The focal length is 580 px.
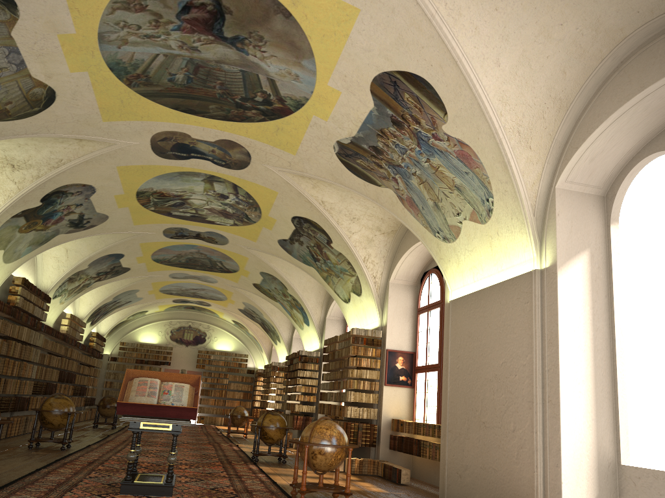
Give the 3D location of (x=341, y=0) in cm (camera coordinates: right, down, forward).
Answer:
(14, -375, 828)

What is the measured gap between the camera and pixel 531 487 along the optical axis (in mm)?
8493

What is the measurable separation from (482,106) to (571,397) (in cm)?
447

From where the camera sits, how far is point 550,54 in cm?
807

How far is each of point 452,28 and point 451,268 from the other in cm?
530

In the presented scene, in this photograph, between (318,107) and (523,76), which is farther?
(318,107)

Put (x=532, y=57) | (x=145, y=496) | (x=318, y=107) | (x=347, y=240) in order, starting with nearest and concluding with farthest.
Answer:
1. (x=532, y=57)
2. (x=145, y=496)
3. (x=318, y=107)
4. (x=347, y=240)

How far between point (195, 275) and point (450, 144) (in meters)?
20.8

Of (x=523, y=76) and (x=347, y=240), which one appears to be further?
(x=347, y=240)

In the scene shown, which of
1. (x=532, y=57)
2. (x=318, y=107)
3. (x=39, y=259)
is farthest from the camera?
(x=39, y=259)

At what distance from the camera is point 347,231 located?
625 inches

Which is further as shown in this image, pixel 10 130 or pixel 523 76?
pixel 10 130

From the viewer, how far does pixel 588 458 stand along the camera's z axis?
26.8 feet

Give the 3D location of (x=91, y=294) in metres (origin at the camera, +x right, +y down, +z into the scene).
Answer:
(-12.08, 1.68, 28.82)

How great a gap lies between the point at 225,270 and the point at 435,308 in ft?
44.2

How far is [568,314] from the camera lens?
28.3 ft

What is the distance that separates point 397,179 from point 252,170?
14.9 feet

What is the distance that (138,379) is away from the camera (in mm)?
9590

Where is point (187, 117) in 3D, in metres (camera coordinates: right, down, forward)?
(-3.16, -3.13, 12.54)

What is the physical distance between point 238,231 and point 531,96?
522 inches

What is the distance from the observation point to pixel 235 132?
13.0m

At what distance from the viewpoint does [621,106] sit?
783 centimetres

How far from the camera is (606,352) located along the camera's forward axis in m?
8.63
